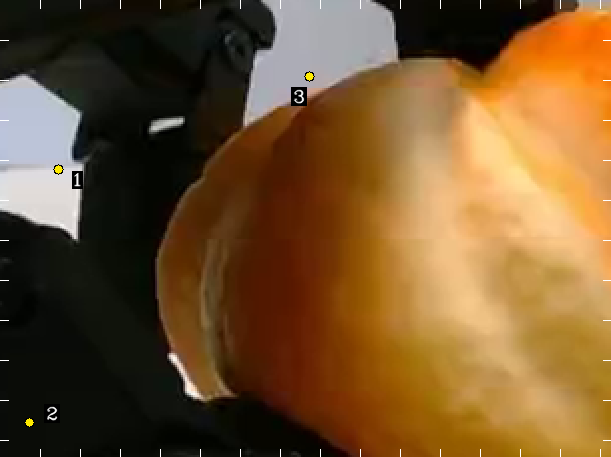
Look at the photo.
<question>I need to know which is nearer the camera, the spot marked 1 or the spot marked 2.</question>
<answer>the spot marked 2</answer>
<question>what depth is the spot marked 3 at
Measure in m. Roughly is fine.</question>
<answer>approx. 0.47 m</answer>
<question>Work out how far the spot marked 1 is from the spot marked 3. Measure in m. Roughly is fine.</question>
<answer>approx. 0.15 m</answer>
